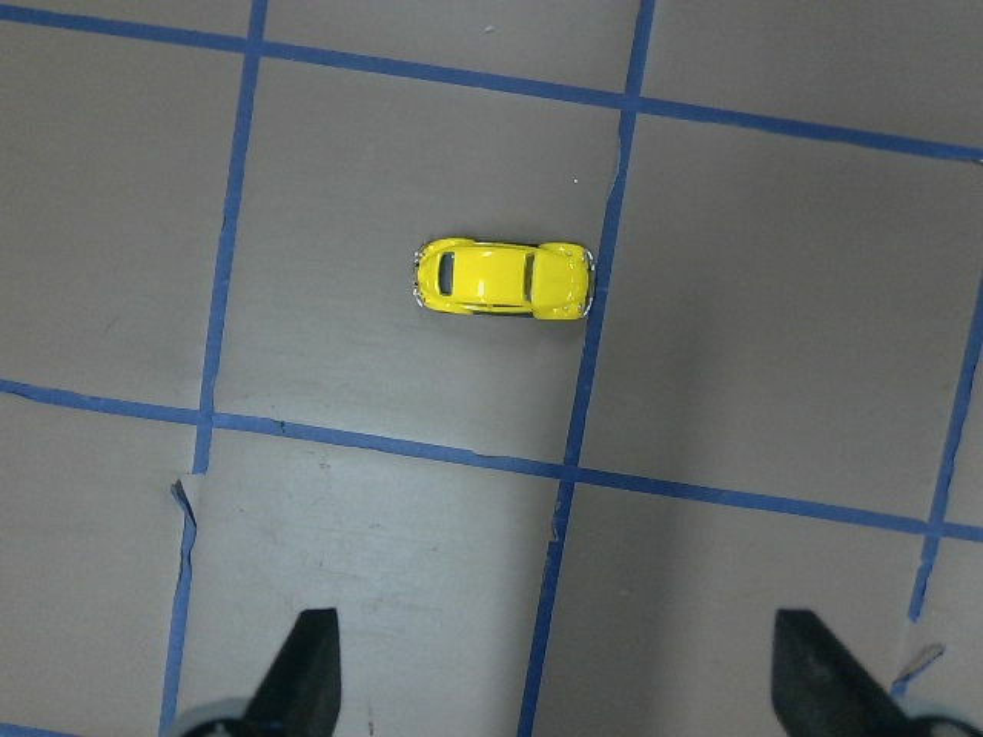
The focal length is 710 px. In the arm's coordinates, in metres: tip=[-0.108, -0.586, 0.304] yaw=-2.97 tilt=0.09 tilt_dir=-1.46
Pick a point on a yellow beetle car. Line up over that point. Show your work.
Yellow beetle car: pixel (463, 275)
Going straight down, the gripper lands at: (516, 445)
Offset right in the picture ≈ -0.031 m
Offset up in the picture ≈ 0.107 m
Picture right, in the arm's axes = (cos(yaw), sin(yaw)) = (cos(-2.97), sin(-2.97)) = (-0.985, -0.171)
Picture up, in the arm's axes = (-sin(yaw), cos(yaw)) = (0.171, -0.985)
Move = offset right * picture right + offset up * picture up = -0.031 * (-0.985, -0.171) + 0.107 * (0.171, -0.985) = (0.049, -0.100) m
Goal = tip + move = (-0.108, -0.586) + (0.049, -0.100) = (-0.059, -0.686) m
Length of the move = sqrt(0.049^2 + (-0.100)^2) = 0.111 m
Lined up to begin with (within 0.02 m)? 0.111 >= 0.02, so no
